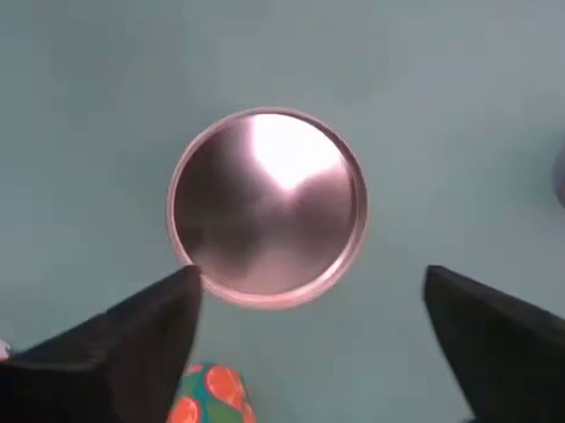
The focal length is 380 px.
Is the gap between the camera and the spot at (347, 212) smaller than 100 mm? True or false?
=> False.
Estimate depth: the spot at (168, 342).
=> About 82 mm.
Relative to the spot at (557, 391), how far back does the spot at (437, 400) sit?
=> About 220 mm.
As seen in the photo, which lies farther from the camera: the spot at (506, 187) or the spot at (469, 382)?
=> The spot at (506, 187).
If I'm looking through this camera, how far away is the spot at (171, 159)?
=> About 205 mm.
